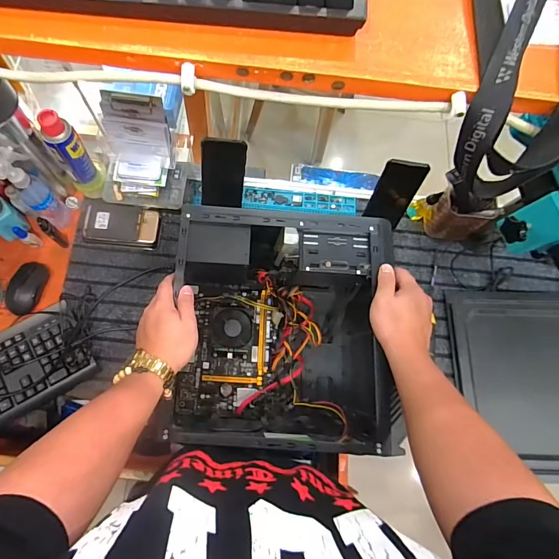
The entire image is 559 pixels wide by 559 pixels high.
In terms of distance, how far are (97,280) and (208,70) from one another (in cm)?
55.4

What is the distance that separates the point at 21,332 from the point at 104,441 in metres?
0.407

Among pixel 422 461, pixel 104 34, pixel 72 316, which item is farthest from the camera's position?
pixel 72 316

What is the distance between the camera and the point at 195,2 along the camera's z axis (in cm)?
24.5

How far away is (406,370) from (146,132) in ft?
1.697

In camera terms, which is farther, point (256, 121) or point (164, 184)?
point (256, 121)

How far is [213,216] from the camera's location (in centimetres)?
58.5

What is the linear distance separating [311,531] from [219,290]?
0.456 meters

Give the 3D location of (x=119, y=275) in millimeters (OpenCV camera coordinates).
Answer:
(-316, -8, 704)

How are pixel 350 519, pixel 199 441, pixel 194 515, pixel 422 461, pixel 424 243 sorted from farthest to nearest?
pixel 424 243 > pixel 199 441 > pixel 422 461 > pixel 350 519 > pixel 194 515

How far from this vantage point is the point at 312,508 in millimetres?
378

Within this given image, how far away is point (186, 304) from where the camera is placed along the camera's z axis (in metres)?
0.530

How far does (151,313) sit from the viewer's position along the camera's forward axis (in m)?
0.511

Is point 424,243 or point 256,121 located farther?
point 256,121

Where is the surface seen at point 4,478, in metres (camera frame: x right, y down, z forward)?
(-0.241, 0.173, 0.308)

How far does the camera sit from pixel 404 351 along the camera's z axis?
0.508 meters

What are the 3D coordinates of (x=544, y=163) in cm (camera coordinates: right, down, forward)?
(19.4, -8.7, 30.4)

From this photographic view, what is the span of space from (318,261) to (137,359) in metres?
0.303

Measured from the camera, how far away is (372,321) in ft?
1.829

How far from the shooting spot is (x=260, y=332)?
2.276 ft

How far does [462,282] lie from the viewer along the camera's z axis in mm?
791

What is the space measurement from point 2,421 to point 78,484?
43.7 cm

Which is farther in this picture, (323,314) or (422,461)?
(323,314)
